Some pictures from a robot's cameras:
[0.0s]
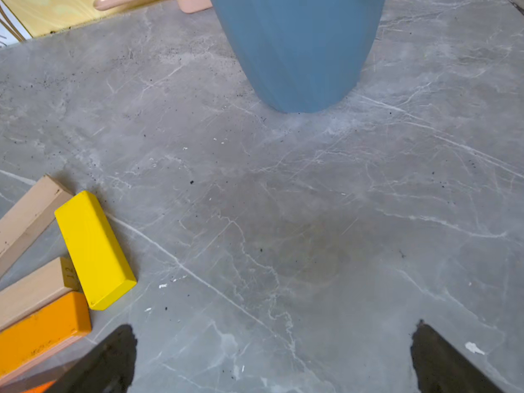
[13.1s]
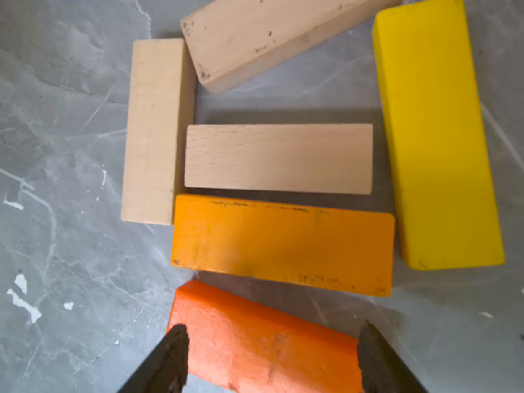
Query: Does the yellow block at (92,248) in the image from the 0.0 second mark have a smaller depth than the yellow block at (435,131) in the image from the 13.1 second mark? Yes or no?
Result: no
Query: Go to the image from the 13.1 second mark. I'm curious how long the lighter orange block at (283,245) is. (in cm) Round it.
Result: 9 centimeters
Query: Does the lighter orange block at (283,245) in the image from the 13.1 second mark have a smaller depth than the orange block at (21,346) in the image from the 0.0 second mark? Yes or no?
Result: yes
